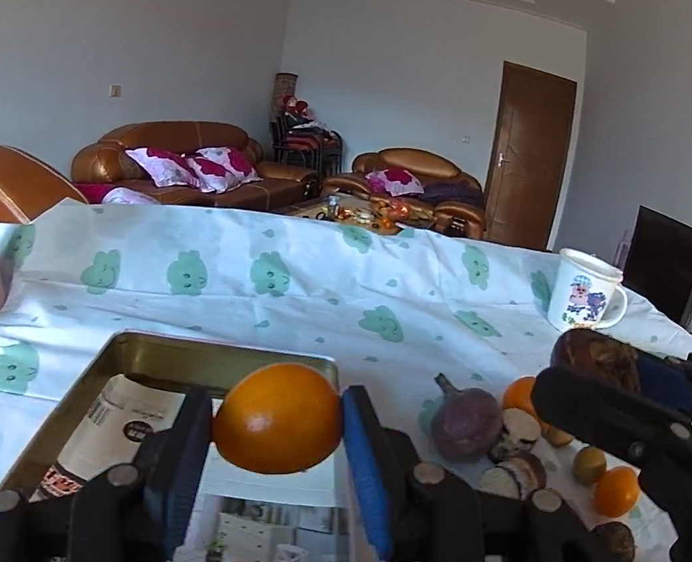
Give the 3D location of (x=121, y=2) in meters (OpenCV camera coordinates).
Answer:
(-1.517, -2.096, 2.097)

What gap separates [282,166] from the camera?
143.79 inches

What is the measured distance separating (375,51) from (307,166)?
1.64 metres

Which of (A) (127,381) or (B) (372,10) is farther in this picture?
(B) (372,10)

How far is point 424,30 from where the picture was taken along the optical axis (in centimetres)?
392.1

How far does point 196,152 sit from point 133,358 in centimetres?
305.2

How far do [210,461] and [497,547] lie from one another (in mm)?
185

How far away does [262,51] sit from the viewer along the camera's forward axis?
13.093ft

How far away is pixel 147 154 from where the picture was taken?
2297 millimetres

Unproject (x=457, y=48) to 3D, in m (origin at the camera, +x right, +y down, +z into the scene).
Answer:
(1.348, -2.584, 3.893)

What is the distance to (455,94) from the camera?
4.06m

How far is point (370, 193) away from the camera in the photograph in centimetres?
351.5

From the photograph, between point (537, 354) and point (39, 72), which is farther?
point (39, 72)

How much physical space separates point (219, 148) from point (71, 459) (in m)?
3.29

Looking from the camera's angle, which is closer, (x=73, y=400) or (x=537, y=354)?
(x=73, y=400)

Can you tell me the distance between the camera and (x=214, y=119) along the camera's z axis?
11.716 feet

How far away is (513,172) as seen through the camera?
413.5cm
